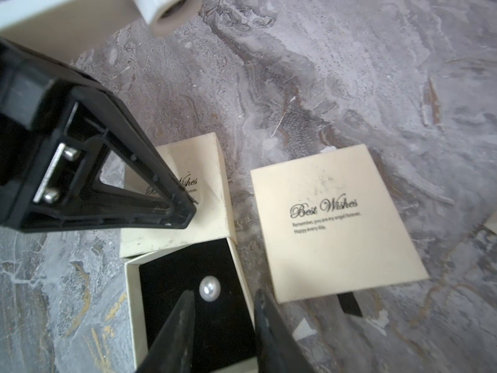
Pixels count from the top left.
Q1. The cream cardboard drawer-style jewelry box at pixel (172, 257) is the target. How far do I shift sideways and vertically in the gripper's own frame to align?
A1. Left by 3.9 centimetres and down by 2.2 centimetres

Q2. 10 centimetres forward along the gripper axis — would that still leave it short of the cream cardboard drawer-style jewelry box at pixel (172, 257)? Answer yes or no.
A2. No

